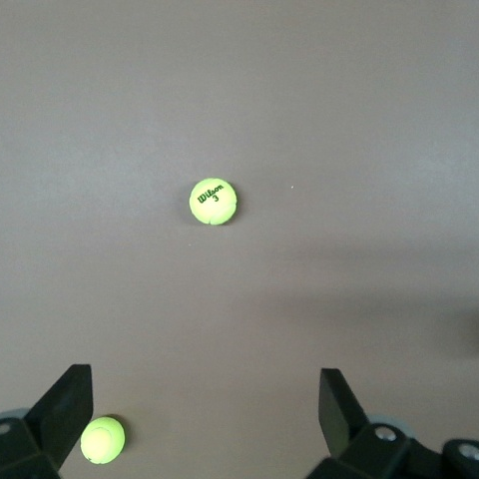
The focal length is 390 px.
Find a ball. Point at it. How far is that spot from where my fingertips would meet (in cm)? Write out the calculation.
Where the fingertips would meet: at (206, 390), depth ~ 16.4 cm
Ball: at (213, 203), depth ~ 54.3 cm
Ahead = object depth - fingertip depth = 54.3 - 16.4 = 37.9 cm
Right of the fingertips ~ -1.4 cm
Down from the fingertips ~ -11.9 cm
Straight-line distance = sqrt(ahead**2 + right**2 + down**2) = sqrt(37.9**2 + (-1.4)**2 + (-11.9)**2) = 39.7 cm
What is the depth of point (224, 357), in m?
0.628
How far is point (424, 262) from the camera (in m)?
0.602
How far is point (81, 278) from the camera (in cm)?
62.4
